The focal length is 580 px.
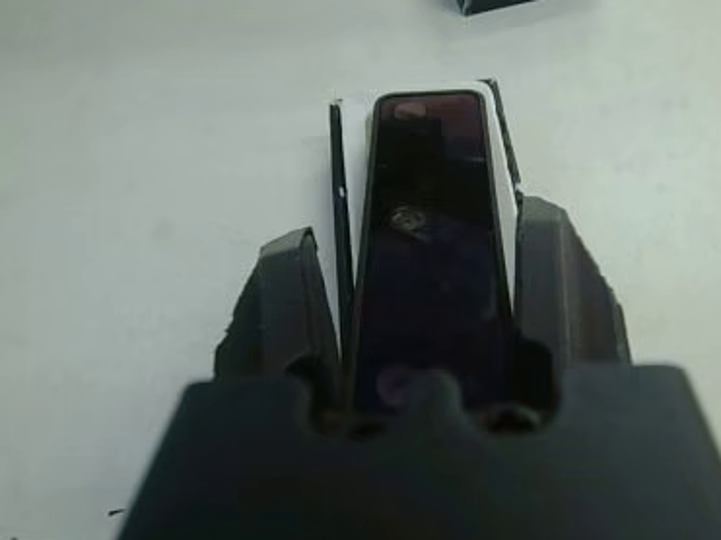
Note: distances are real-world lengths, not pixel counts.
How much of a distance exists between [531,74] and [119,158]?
0.442 feet

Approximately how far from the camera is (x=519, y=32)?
0.190 meters

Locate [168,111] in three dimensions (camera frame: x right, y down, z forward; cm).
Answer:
(-6.3, -5.2, 19.9)

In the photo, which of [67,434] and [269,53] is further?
[269,53]

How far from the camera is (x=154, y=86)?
0.672ft

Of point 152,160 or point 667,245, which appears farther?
point 152,160

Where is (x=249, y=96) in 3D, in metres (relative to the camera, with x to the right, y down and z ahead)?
(-0.036, -0.058, 0.197)

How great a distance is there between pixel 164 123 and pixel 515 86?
115 mm

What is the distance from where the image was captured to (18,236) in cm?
18.7

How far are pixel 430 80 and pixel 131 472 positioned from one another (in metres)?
0.142

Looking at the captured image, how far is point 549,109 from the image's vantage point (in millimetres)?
175

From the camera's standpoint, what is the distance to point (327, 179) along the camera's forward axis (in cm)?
17.8

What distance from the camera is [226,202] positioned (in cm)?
18.0

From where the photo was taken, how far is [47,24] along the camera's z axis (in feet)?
0.740

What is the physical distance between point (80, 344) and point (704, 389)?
0.163 m

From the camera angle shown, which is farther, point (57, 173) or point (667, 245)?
point (57, 173)

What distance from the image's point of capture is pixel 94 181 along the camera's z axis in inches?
7.53

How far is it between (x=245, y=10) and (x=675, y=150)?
157 mm

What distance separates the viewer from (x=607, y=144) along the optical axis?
16.6 cm

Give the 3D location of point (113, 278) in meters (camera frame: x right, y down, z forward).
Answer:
(-0.069, 0.002, 0.176)

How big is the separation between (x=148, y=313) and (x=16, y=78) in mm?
109
